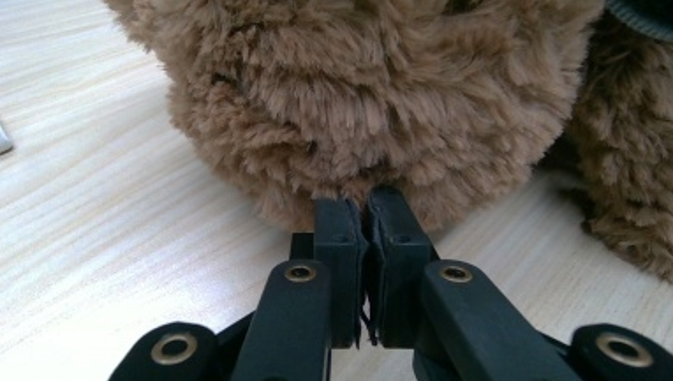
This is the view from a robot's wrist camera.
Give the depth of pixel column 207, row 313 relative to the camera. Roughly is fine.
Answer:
About 5 in from the camera.
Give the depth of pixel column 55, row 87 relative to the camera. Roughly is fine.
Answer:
About 8 in from the camera.
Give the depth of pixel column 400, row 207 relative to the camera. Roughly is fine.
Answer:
About 4 in from the camera.
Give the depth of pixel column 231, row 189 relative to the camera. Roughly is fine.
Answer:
About 6 in from the camera.
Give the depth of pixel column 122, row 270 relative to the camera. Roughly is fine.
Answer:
About 5 in from the camera.
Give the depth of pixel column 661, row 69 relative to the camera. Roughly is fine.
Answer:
About 5 in from the camera.
